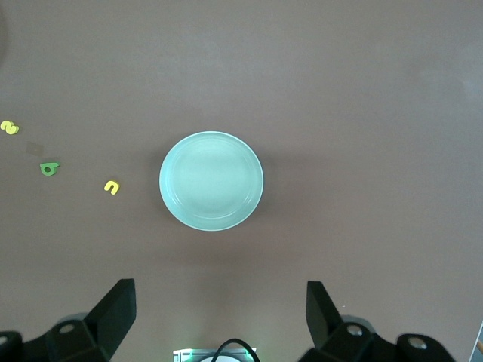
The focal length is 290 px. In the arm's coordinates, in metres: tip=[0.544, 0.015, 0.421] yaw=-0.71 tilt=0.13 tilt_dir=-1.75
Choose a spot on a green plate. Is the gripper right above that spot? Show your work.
Green plate: pixel (212, 182)
Going straight down, the gripper lands at: (220, 163)
Error right in the picture ≈ -0.018 m
Error up in the picture ≈ -0.036 m
Picture right, in the arm's axes = (cos(yaw), sin(yaw)) = (cos(-0.71), sin(-0.71)) = (0.758, -0.652)
Picture up, in the arm's axes = (-sin(yaw), cos(yaw)) = (0.652, 0.758)
Move = error right × picture right + error up × picture up = -0.018 × (0.758, -0.652) + (-0.036) × (0.652, 0.758) = (-0.037, -0.016) m
Goal = tip + move = (0.544, 0.015) + (-0.037, -0.016) = (0.507, -0.001) m
Distance to move = √((-0.037)² + (-0.016)²) = 0.040 m
Lined up (within 0.02 m)? 0.040 ≥ 0.02, so no
